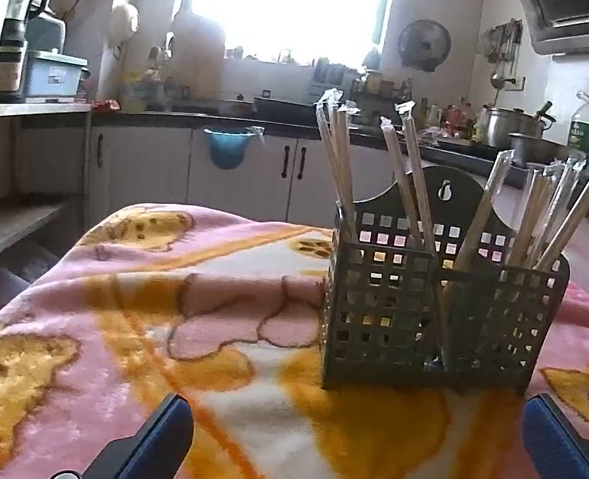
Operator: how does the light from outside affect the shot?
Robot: the window is blown out to white and leaves the things near it looking hazy and dim.
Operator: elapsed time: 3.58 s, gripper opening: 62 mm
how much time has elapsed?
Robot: 3.58 s
Operator: camera to the grey perforated utensil holder near (437, 318) distance pls
[centimetres]
Robot: 26.7 centimeters
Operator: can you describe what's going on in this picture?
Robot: a dark perforated holder with wrapped sticks in it stands on a surface covered by a fuzzy pink, yellow and white blanket. behind it is a kitchen with pale cabinets, a cluttered dark counter and a bright window. two dark gripper tips poke in at the bottom corners.
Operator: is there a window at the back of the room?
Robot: yep, above the counter
Operator: Please report the distance between the lens and the pink blanket-covered table near (93, 397). [centimetres]
Robot: 23.2 centimeters
